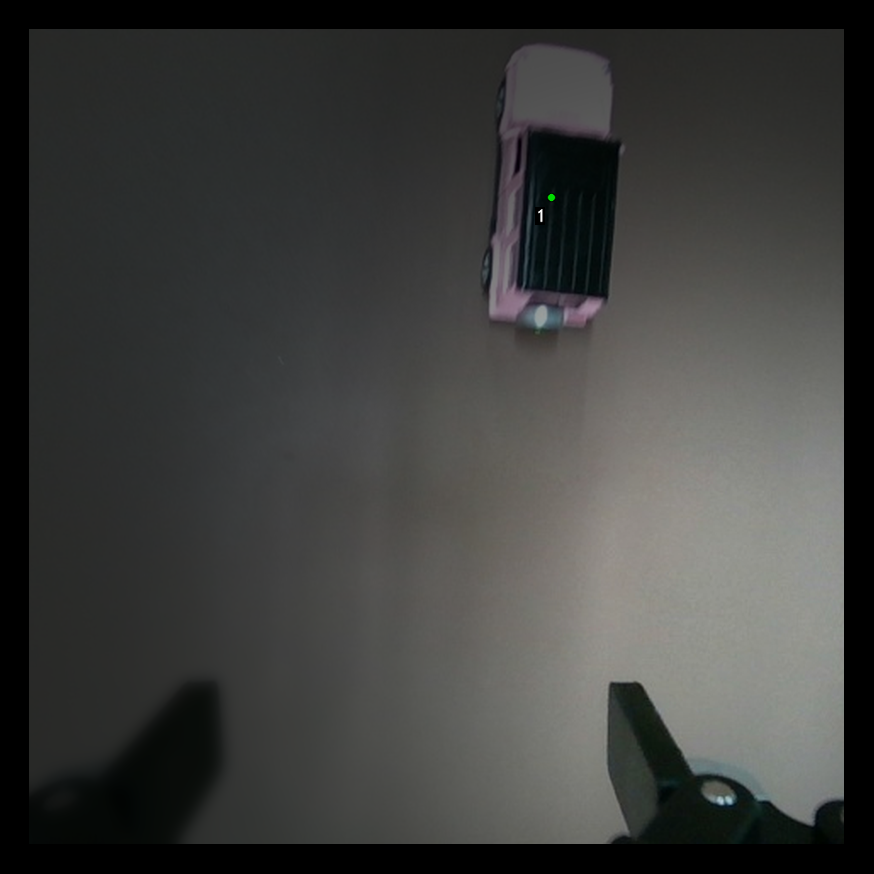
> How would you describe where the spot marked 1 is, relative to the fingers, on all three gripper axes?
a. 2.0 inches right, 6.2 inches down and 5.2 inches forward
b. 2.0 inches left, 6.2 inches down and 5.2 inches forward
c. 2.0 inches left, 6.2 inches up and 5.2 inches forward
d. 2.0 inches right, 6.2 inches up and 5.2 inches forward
d
